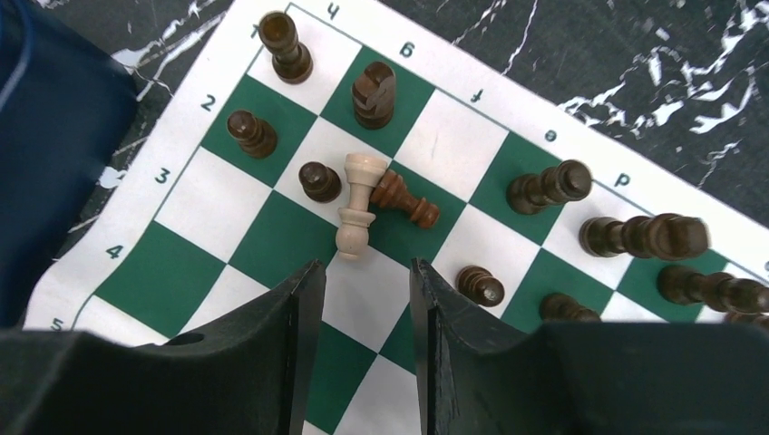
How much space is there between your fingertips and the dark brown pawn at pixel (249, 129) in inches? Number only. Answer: 2.6
